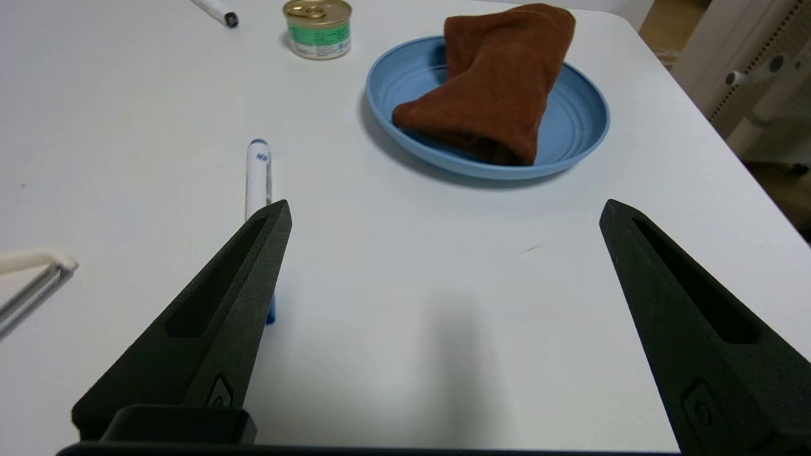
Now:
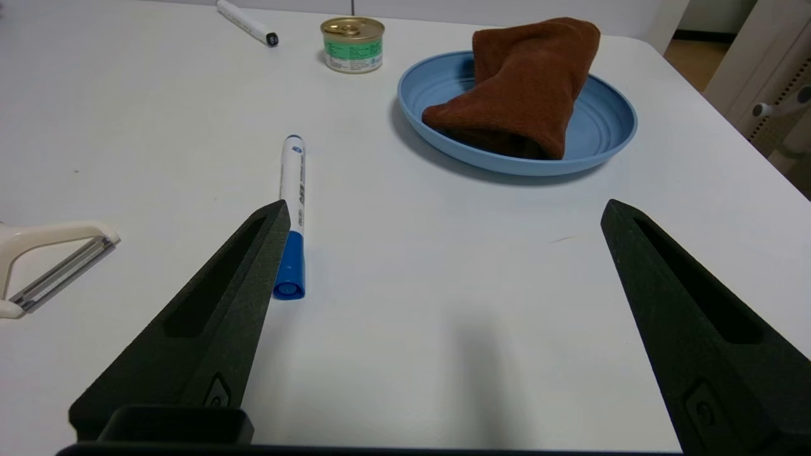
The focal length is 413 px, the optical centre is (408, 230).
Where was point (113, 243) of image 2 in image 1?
[69, 270]
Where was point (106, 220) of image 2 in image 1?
[62, 243]
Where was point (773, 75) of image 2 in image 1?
[747, 40]
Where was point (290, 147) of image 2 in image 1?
[254, 154]
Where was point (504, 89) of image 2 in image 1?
[476, 87]
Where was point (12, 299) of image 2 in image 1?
out of view
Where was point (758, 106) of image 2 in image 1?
[731, 74]
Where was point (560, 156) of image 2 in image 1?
[532, 159]
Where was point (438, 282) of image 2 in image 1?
[409, 300]
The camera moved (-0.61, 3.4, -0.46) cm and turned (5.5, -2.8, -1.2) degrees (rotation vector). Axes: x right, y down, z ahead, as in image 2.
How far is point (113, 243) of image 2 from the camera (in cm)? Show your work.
In image 1: (69, 270)
Lens distortion: small
Corrected for the turn = (69, 270) rotated by (-5.5, 2.8, 1.2) degrees = (96, 301)
Parallax in y = 301 − 243 = 58 px
Pixels from centre = 301 − 230 = 71 px
Depth = (focal length × move down − pixels from centre × move ahead) / parallax = (413 × 3.4 − 71 × (-0.46)) / 58 = (1404.2 − (-32.66)) / 58 = 1436.86 / 58 = 24.8 cm
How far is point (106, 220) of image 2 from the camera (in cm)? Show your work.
In image 1: (62, 243)
Lens distortion: small
Corrected for the turn = (62, 243) rotated by (-5.5, 2.8, 1.2) degrees = (92, 275)
Parallax in y = 275 − 220 = 55 px
Pixels from centre = 275 − 230 = 45 px
Depth = (focal length × move down − pixels from centre × move ahead) / parallax = (413 × 3.4 − 45 × (-0.46)) / 55 = (1404.2 − (-20.7)) / 55 = 1424.9 / 55 = 25.9 cm
